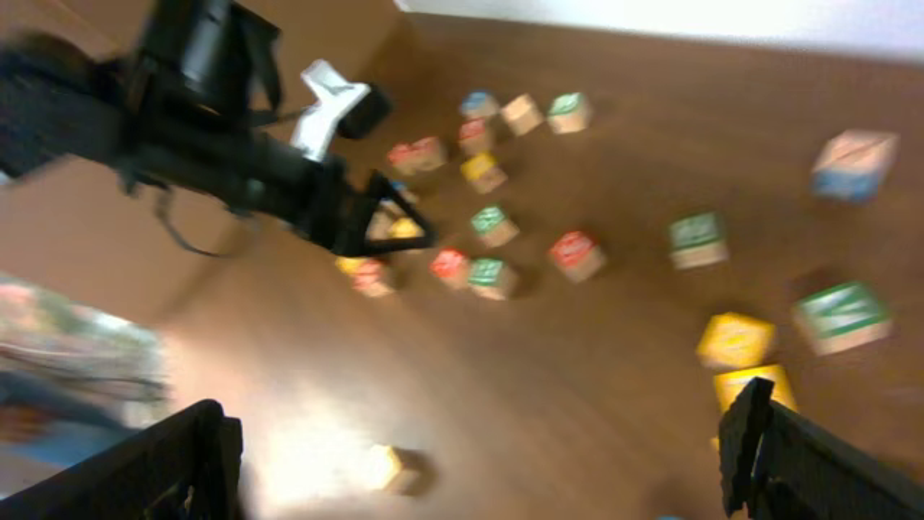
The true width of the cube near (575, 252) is 1.7 inches.
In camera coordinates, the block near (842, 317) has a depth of 11.4 inches.
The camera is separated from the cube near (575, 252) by 16.6 inches.
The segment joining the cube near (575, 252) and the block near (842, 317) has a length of 7.6 inches.
